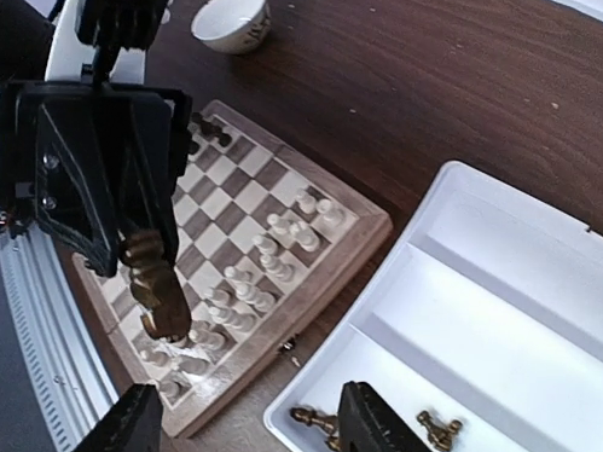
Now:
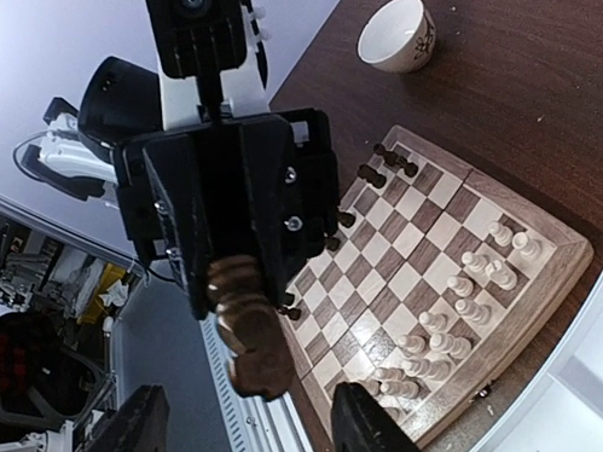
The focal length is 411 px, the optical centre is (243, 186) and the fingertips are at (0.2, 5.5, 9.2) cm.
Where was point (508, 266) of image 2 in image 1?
[311, 230]
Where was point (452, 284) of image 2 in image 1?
[258, 242]
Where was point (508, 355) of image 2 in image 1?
[310, 310]
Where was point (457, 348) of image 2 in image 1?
[262, 301]
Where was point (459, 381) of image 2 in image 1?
[265, 333]
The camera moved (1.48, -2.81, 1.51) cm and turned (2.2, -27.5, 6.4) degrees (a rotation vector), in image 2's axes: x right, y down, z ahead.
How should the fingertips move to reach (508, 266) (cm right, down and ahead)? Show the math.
Match in image 1: (311, 230)
Lens distortion: too large to triangulate
Estimated depth ≈ 26.5 cm
Right of the camera ≈ 20.3 cm
Down from the camera ≈ 6.1 cm
From the fingertips = (right, down, depth) - fingertips = (20.3, 6.1, 26.5) - (0.2, 5.5, 9.2) = (20.1, 0.6, 17.3) cm
Is that point where the fingertips would close? no
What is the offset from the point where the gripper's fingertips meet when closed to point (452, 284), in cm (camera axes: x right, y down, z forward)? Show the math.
Match in image 1: (258, 242)
Lens distortion: too large to triangulate
Estimated depth ≈ 29.6 cm
Right of the camera ≈ 16.9 cm
Down from the camera ≈ 7.9 cm
From the fingertips = (right, down, depth) - fingertips = (16.9, 7.9, 29.6) - (0.2, 5.5, 9.2) = (16.7, 2.4, 20.4) cm
Is that point where the fingertips would close? no
